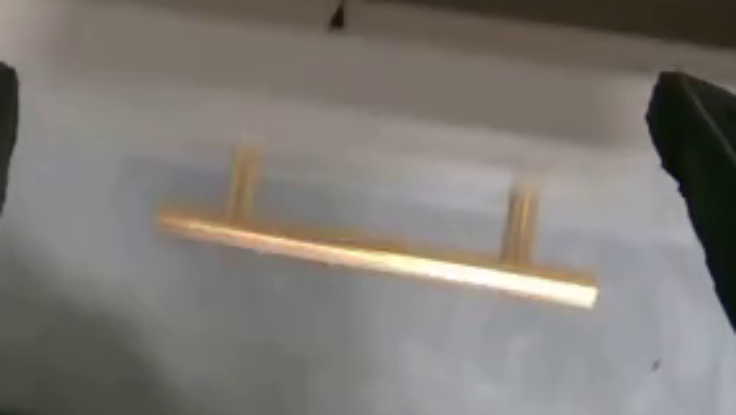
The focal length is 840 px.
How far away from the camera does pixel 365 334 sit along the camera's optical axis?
72.1 centimetres

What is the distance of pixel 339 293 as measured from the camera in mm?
718

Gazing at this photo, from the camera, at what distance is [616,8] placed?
369mm

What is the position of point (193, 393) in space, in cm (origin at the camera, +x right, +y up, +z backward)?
(-14.9, -15.6, -72.0)

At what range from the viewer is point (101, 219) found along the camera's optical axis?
0.70 meters

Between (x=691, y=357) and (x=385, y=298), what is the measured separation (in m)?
0.25

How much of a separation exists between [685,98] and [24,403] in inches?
27.66

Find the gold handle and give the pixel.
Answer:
(378,252)

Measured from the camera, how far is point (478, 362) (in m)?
0.73

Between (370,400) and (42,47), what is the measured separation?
22.91 inches

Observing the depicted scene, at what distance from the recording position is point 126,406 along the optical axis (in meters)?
0.72

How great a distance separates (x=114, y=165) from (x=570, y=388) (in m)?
0.42

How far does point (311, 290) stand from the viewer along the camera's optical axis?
2.349 ft

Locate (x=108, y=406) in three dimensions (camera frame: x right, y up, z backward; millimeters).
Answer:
(-222, -169, -720)

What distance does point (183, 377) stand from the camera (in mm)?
719
